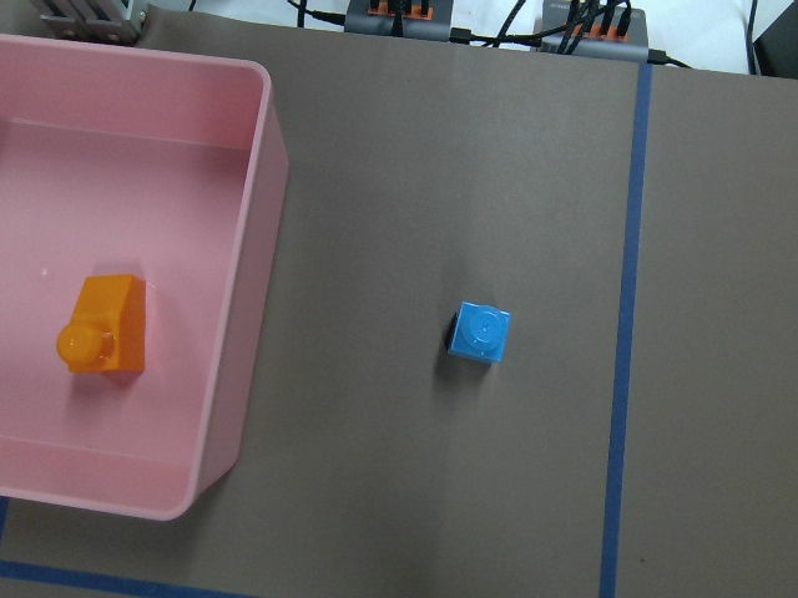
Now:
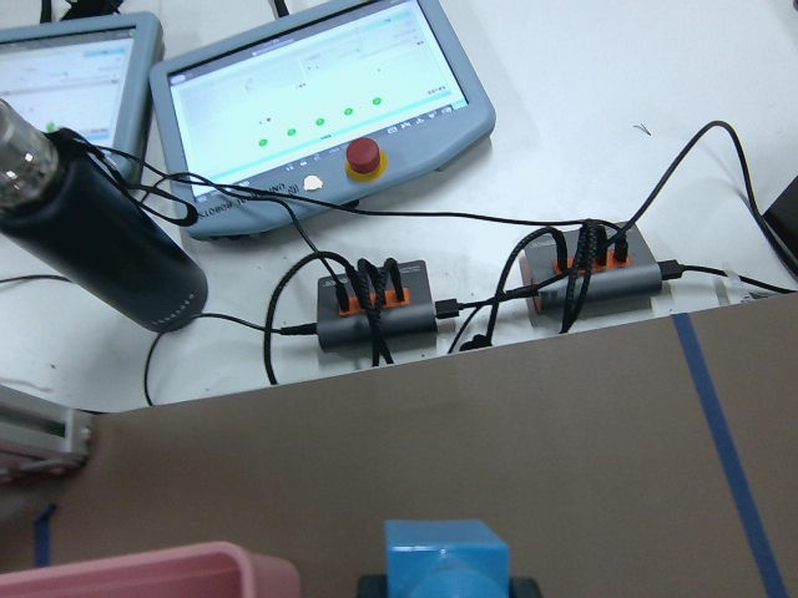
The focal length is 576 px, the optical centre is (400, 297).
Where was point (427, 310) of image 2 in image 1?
[444, 30]
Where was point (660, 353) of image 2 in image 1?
[618, 88]
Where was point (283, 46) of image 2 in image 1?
out of view
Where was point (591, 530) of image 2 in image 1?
[517, 194]
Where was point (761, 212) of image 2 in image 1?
[753, 39]
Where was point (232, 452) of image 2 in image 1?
hidden
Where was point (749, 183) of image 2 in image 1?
[754, 14]
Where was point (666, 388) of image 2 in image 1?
[612, 114]
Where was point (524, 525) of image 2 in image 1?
[469, 177]
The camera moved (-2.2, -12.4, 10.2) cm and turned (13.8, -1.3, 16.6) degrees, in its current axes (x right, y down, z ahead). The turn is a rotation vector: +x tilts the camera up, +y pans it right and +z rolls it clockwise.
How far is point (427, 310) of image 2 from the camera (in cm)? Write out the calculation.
Match in image 1: (444, 30)
Lens distortion: small
With the camera's turn undone = (444, 30) rotated by (-13.8, 1.3, -16.6) degrees = (400, 179)
Disparity in y = 179 - 310 = -131 px
Pixels from centre = 179 - 297 = -118 px
Depth = (focal length * move down - pixels from centre * move ahead) / disparity = (576 * (-12.4) - (-118) * 10.2) / (-131) = (-7142.4 - (-1203.6)) / (-131) = -5938.8 / (-131) = 45.3 cm
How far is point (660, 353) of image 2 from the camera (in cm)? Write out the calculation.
Match in image 1: (618, 88)
Lens distortion: small
With the camera's turn undone = (618, 88) rotated by (-13.8, 1.3, -16.6) degrees = (572, 181)
Disparity in y = 181 - 353 = -172 px
Pixels from centre = 181 - 297 = -116 px
Depth = (focal length * move down - pixels from centre * move ahead) / disparity = (576 * (-12.4) - (-116) * 10.2) / (-172) = (-7142.4 - (-1183.2)) / (-172) = -5959.2 / (-172) = 34.6 cm
